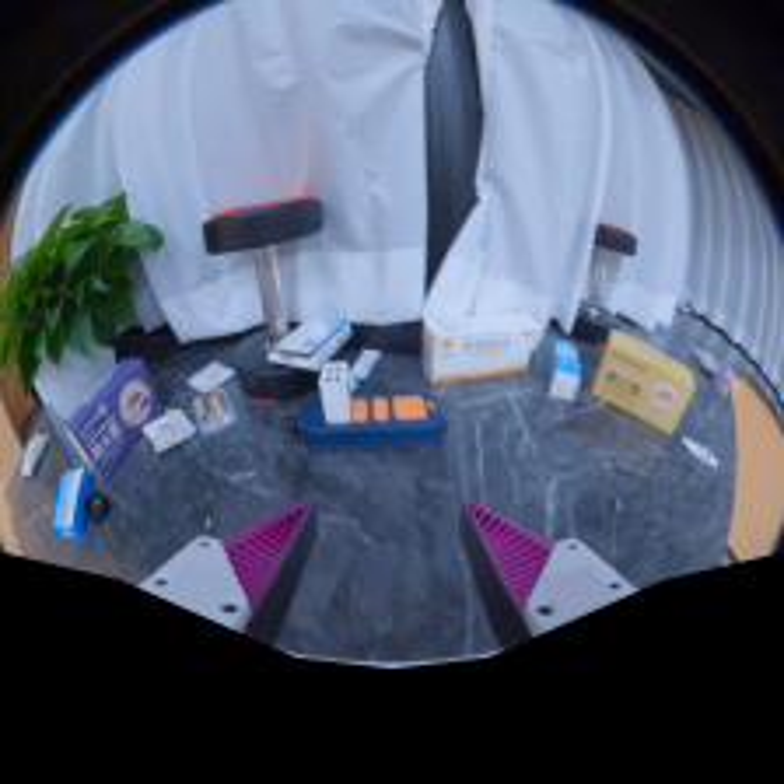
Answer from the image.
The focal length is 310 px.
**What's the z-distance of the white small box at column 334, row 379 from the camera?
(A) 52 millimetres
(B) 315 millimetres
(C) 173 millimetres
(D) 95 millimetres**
B

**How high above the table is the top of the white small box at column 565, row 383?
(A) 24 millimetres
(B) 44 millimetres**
B

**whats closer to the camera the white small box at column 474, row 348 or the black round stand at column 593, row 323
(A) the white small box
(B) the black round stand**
A

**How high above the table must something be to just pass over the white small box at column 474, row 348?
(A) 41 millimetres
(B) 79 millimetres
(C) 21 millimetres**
B

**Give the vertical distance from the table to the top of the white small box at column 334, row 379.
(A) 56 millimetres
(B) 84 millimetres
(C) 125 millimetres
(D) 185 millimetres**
B

